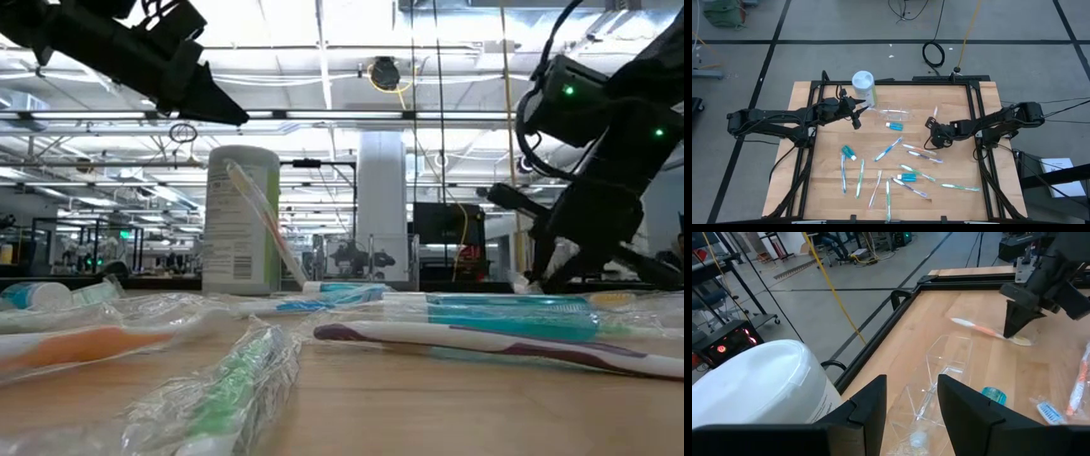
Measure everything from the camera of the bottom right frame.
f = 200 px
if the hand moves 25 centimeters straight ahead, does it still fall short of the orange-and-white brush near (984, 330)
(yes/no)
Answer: Yes
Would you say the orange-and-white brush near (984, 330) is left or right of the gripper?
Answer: right
